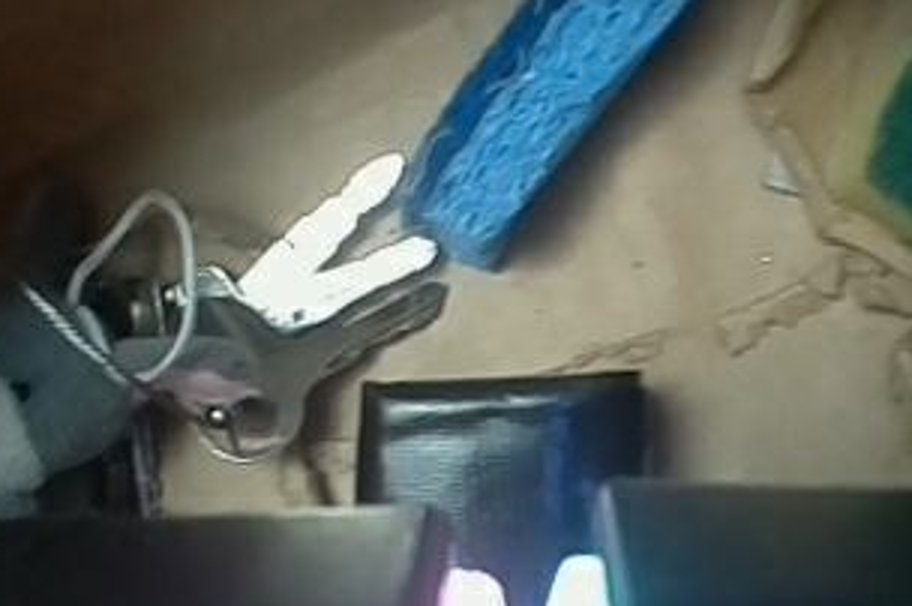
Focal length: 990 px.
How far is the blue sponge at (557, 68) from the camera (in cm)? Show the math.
Physical size ≈ 2.0 cm
Edge pixels: (506, 30), (604, 103)
Size in pixels = √((604 - 506)² + (103 - 30)²) = 122 px
Distance = focal length · physical size / size in pixels = 990 · 2.0 / 122 = 16.2 cm
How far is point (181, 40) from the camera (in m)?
0.189
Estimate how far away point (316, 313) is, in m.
0.187
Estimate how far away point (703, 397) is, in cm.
17.5
